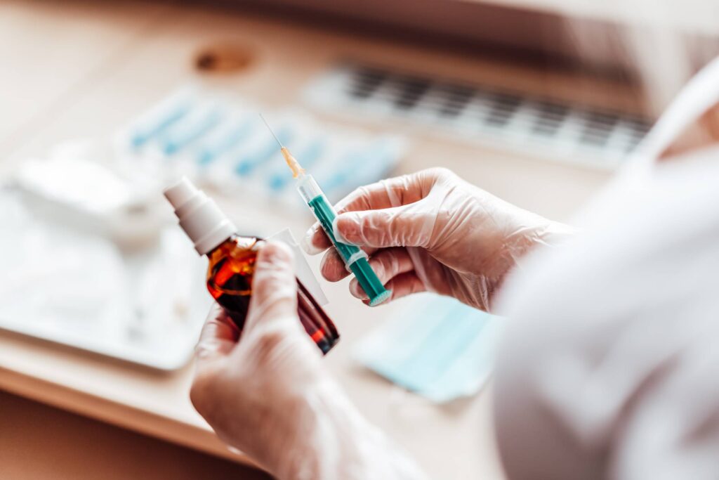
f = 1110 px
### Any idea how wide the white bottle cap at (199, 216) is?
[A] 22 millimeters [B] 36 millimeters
A

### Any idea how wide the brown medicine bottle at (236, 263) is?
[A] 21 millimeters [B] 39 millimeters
B

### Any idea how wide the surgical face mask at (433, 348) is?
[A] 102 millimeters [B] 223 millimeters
A

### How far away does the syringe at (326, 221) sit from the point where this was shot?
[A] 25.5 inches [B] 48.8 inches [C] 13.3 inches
A

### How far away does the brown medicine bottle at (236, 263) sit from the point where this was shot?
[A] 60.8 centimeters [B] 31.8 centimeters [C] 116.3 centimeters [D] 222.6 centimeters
A

